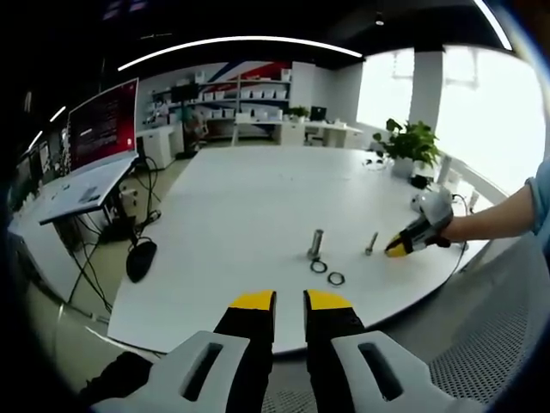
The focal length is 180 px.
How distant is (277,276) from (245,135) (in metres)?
5.650

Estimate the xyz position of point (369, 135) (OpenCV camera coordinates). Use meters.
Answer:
(1.891, -1.687, 3.617)

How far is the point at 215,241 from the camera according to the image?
0.395 m

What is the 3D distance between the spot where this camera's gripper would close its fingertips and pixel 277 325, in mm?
176

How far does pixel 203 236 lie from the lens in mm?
404

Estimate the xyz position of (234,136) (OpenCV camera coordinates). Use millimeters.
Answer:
(-992, -1384, 3164)

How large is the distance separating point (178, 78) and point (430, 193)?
6662 mm

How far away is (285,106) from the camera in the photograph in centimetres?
506.1

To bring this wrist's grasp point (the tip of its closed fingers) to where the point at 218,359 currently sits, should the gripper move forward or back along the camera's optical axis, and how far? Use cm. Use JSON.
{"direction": "back", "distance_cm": 8.1}

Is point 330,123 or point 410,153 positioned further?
point 330,123

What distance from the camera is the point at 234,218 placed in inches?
18.63

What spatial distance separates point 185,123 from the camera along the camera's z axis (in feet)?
11.394

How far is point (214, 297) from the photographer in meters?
0.273

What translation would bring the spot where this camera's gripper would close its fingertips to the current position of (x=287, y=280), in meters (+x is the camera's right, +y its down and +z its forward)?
(0.005, 0.081, 0.198)

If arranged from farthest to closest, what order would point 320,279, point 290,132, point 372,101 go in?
point 372,101
point 290,132
point 320,279

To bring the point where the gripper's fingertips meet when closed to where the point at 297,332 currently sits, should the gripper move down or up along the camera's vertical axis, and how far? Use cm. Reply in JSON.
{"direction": "down", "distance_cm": 13.9}

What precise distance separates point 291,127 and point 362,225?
2.903 metres

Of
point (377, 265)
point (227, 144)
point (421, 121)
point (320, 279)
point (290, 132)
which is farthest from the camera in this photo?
point (227, 144)

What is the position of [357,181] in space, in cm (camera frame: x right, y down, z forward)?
(31.3, -12.1, 75.8)

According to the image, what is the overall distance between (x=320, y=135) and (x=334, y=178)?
4057 mm

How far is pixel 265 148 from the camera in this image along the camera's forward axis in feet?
3.761

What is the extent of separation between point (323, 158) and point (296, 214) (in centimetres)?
62.0

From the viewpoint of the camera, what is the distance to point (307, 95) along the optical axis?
4.995 m

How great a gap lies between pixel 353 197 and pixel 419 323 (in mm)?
480

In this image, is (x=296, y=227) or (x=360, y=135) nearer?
(x=296, y=227)

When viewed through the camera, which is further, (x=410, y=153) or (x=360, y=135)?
(x=360, y=135)

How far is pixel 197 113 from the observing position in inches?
159.07
